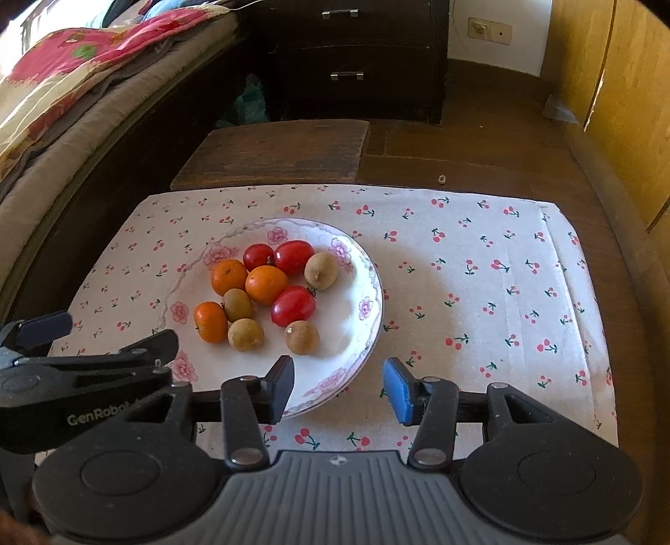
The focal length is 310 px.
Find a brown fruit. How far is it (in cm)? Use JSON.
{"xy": [301, 336], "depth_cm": 22.3}
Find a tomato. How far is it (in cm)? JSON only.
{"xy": [294, 305], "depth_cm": 23.6}
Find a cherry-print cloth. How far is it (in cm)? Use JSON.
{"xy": [487, 281], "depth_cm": 25.7}
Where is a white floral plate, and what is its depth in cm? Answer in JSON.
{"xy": [347, 317], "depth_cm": 24.4}
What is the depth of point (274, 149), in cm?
40.3
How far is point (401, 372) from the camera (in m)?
0.114
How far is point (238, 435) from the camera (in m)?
0.063
